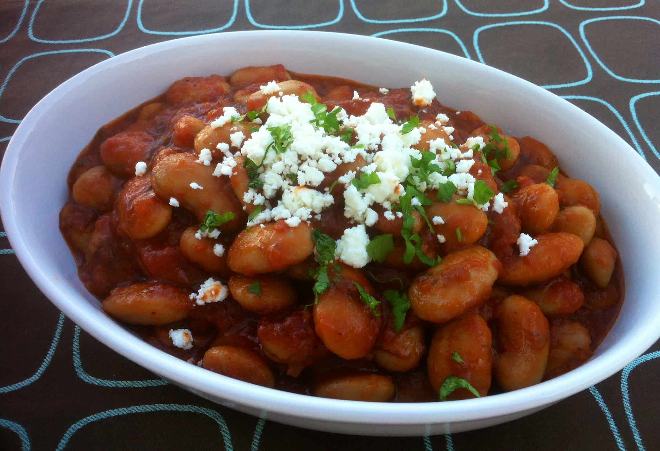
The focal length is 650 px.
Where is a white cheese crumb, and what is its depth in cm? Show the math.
Pixel: (353, 247)
Opposite edges: (350, 266), (356, 225)
Size in the image = √((356 − 350)² + (266 − 225)²) = 41 px
Actual size ≈ 1.2 cm
Depth = focal length × actual size / size in the image = 650 × 1.2 / 41 = 19.0 cm
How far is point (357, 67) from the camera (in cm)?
26.8
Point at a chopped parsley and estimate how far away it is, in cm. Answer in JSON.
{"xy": [455, 385], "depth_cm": 17.5}
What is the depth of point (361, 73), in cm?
27.0
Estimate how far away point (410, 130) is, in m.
0.208
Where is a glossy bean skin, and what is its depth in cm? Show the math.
Pixel: (520, 343)
Opposite edges: (519, 388), (520, 296)
Size in the image = √((520 − 519)² + (388 − 296)²) = 92 px
Actual size ≈ 2.6 cm
Depth = focal length × actual size / size in the image = 650 × 2.6 / 92 = 18.4 cm
